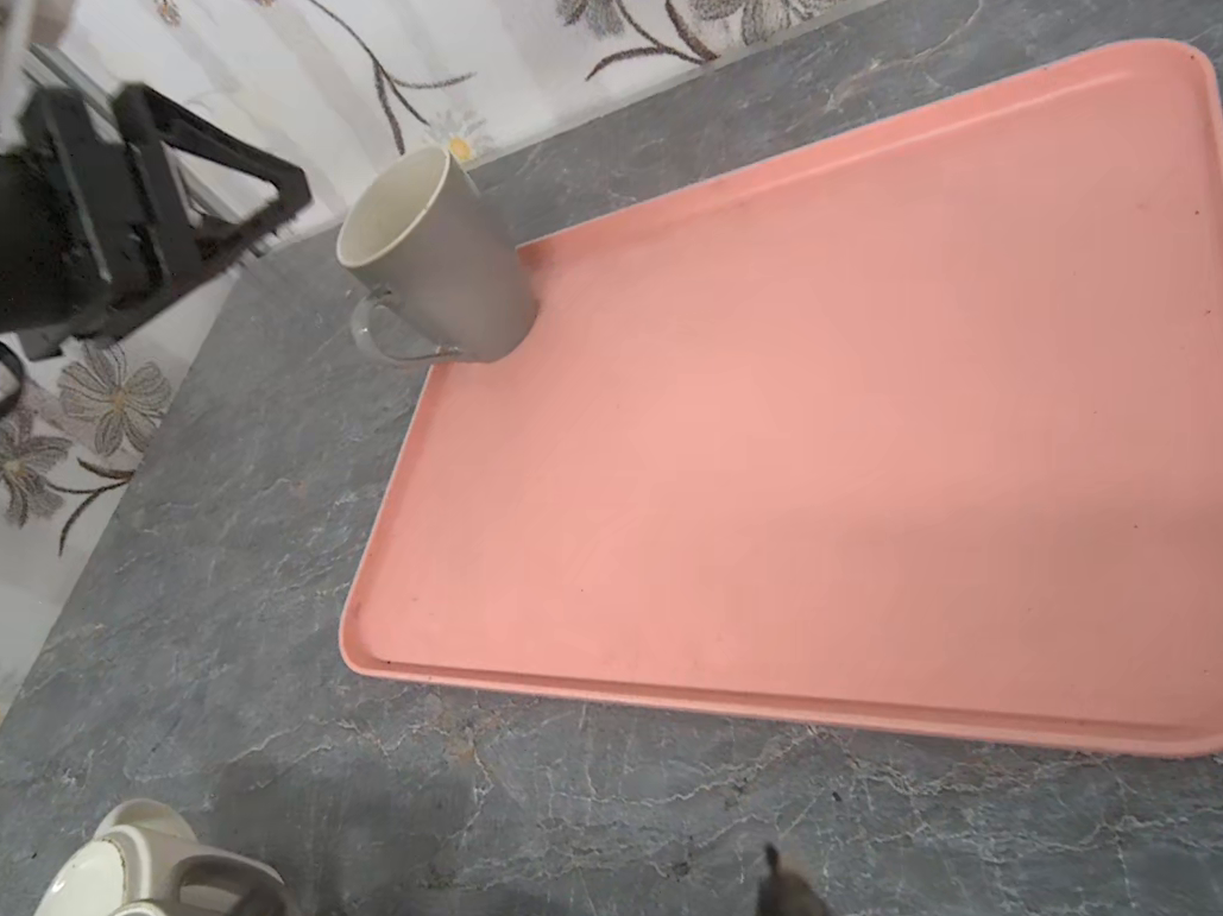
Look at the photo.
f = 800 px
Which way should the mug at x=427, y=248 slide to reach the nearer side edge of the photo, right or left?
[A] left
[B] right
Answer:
[A] left
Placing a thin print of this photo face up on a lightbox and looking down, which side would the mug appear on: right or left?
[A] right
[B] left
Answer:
[B] left
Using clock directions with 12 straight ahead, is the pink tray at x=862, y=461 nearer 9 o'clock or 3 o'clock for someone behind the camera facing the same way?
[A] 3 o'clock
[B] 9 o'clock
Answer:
[A] 3 o'clock
